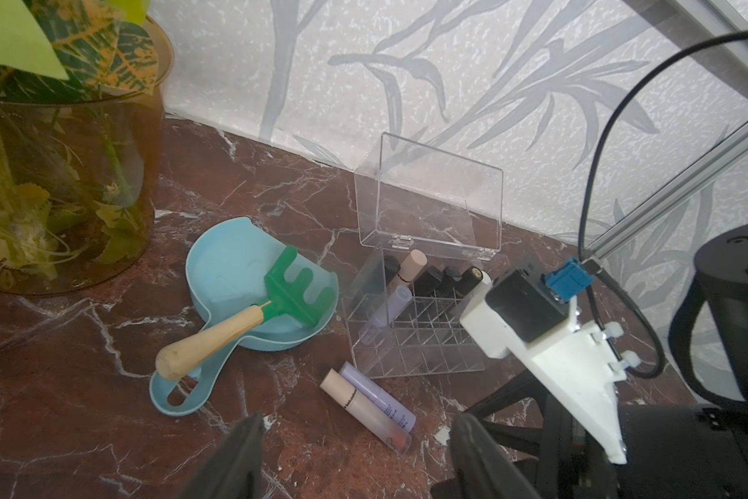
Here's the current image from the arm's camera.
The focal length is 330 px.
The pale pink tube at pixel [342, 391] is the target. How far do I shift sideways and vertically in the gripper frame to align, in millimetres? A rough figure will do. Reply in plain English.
Go 11 mm left and 152 mm down.
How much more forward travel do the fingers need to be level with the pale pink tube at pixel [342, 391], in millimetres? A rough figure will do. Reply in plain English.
145 mm from the fingertips.
